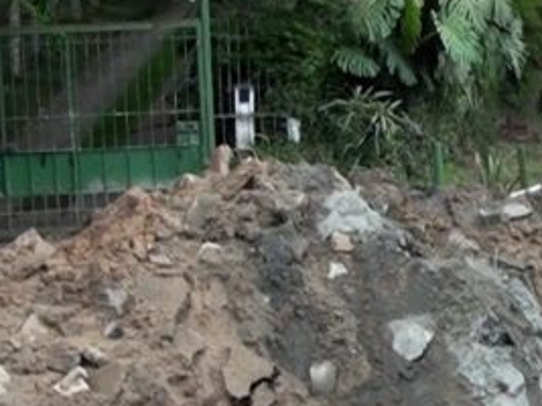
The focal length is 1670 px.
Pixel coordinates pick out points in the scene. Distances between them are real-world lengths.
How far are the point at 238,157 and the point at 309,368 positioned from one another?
6.62 metres

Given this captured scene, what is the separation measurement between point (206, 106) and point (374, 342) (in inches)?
292

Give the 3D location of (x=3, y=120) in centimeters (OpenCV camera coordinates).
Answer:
(-267, -83, 1721)

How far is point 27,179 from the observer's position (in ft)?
56.5

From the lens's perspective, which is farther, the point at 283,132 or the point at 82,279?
the point at 283,132

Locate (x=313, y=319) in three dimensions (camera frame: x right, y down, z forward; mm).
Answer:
(247, 674, 9711)

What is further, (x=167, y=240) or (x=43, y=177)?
(x=43, y=177)

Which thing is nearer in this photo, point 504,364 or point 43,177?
point 504,364

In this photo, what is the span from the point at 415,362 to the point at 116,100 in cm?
815

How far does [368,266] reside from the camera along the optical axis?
1012cm

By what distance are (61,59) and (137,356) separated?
8465mm

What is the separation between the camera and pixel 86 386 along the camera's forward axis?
28.6ft

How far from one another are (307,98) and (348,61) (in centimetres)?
58

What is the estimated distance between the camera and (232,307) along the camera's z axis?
963cm

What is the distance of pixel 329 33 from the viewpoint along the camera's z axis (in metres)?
17.8

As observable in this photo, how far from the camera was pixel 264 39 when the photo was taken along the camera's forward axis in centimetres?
1786

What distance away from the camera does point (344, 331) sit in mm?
9645

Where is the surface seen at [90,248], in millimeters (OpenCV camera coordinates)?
(-1058, 269, 10071)

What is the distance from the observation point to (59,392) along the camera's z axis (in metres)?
8.62

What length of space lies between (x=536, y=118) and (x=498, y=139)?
8.26ft

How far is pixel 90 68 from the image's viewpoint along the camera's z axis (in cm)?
1705
